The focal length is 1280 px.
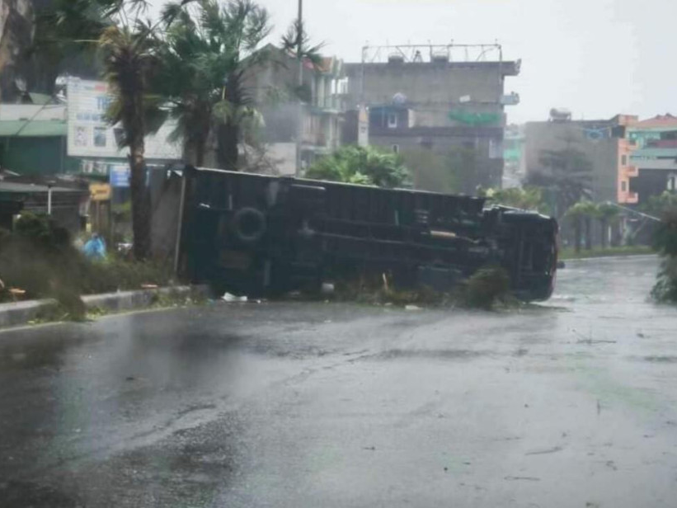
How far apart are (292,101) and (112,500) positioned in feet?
101

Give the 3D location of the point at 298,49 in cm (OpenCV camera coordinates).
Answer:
(-112, -576, 3599)

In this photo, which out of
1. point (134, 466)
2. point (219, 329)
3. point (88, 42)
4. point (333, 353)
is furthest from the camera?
point (88, 42)

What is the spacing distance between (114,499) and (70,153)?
4367 centimetres

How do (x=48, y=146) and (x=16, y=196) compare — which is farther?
(x=48, y=146)

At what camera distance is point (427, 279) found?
28.3m

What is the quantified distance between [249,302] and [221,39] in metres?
9.44

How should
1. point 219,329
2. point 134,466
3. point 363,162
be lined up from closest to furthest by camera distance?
point 134,466 → point 219,329 → point 363,162

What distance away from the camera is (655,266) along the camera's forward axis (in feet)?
243

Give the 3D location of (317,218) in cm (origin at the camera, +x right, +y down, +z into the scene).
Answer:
(-46, -75, 2744)

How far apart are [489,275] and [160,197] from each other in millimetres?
7320

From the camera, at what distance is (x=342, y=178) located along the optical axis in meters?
43.0

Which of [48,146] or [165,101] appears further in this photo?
[48,146]

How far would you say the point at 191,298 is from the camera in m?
25.3

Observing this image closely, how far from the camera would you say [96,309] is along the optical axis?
20.5 m

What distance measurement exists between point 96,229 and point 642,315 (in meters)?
19.7

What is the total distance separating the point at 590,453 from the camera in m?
8.63

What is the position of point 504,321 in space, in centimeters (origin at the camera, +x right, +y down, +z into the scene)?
(280, 114, 2158)

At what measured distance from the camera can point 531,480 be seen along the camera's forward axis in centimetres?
774

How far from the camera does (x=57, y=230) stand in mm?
21337

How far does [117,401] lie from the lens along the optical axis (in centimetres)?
1051

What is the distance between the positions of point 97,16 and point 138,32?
0.95 metres

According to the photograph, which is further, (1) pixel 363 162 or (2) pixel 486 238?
(1) pixel 363 162
